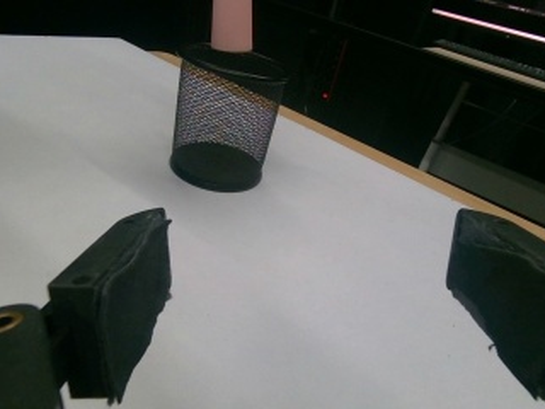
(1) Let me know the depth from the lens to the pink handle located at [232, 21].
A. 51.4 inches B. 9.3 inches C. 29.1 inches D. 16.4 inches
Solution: B
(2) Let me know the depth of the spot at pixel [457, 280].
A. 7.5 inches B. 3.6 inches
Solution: B
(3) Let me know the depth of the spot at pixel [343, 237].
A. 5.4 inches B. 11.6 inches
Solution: B
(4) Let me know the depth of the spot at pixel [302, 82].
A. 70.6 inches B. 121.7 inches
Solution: A
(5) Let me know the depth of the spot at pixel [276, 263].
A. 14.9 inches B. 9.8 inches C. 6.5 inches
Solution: B
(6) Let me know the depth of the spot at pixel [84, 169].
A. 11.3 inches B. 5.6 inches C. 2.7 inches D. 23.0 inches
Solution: A
